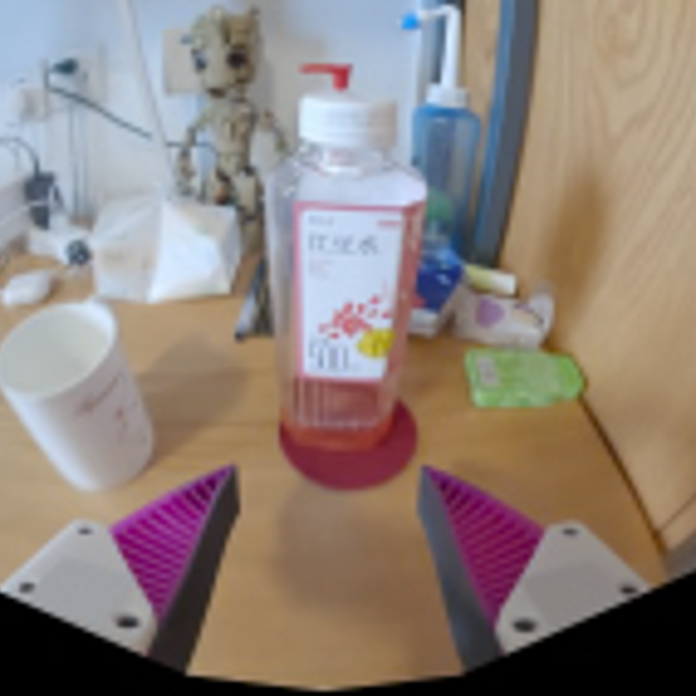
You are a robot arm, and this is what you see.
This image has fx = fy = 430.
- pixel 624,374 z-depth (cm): 24.7
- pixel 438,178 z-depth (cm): 38.0
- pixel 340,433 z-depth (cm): 24.2
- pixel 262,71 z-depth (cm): 42.5
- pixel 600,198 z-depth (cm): 25.0
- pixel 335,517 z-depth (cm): 22.2
